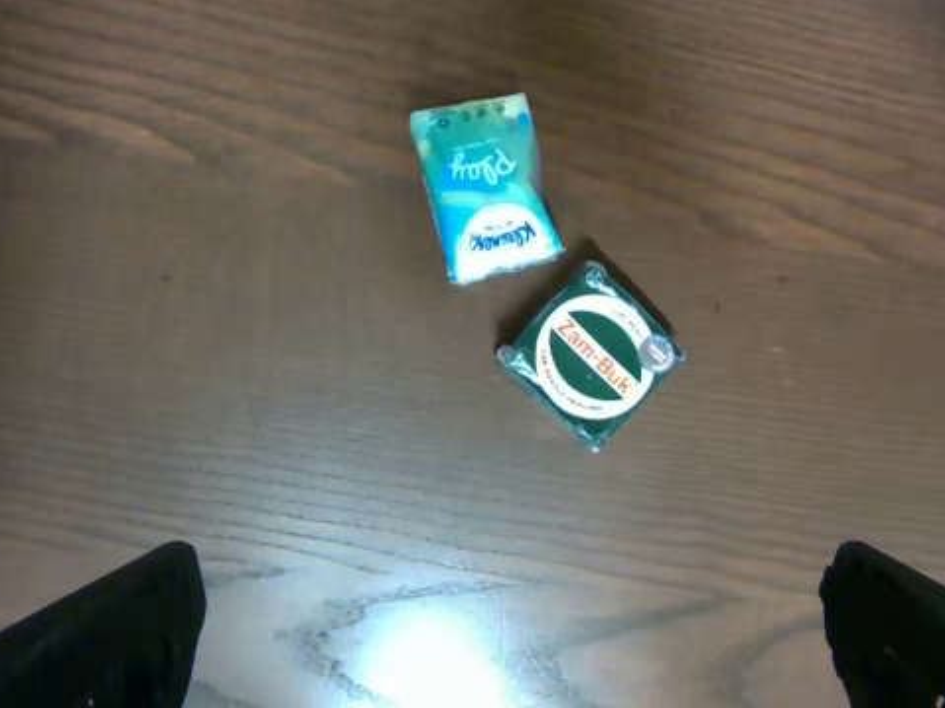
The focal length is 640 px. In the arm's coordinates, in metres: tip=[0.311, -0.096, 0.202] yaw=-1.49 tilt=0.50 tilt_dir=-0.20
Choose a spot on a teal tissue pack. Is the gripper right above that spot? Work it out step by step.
Teal tissue pack: at (476, 135)
Going straight down, the gripper lands at: (442, 434)
Gap right in the image ≈ 0.011 m
Gap up in the image ≈ 0.132 m
Image right, in the arm's axes = (cos(yaw), sin(yaw)) = (cos(-1.49), sin(-1.49)) = (0.081, -0.997)
Image up, in the arm's axes = (-sin(yaw), cos(yaw)) = (0.997, 0.081)
Move = gap right × image right + gap up × image up = 0.011 × (0.081, -0.997) + 0.132 × (0.997, 0.081) = (0.132, 0.000) m
Goal = tip + move = (0.311, -0.096) + (0.132, 0.000) = (0.443, -0.096) m
Distance to move = √(0.132² + 0.000²) = 0.132 m
Lined up (within 0.02 m)? 0.132 ≥ 0.02, so no
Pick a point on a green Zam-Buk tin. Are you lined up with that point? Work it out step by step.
Green Zam-Buk tin: at (594, 354)
Going straight down, the gripper lands at: (442, 434)
Gap right in the image ≈ 0.067 m
Gap up in the image ≈ 0.039 m
Image right, in the arm's axes = (cos(yaw), sin(yaw)) = (cos(-1.49), sin(-1.49)) = (0.081, -0.997)
Image up, in the arm's axes = (-sin(yaw), cos(yaw)) = (0.997, 0.081)
Move = gap right × image right + gap up × image up = 0.067 × (0.081, -0.997) + 0.039 × (0.997, 0.081) = (0.044, -0.064) m
Goal = tip + move = (0.311, -0.096) + (0.044, -0.064) = (0.355, -0.160) m
Distance to move = √(0.044² + (-0.064)²) = 0.078 m
Lined up (within 0.02 m)? 0.078 ≥ 0.02, so no
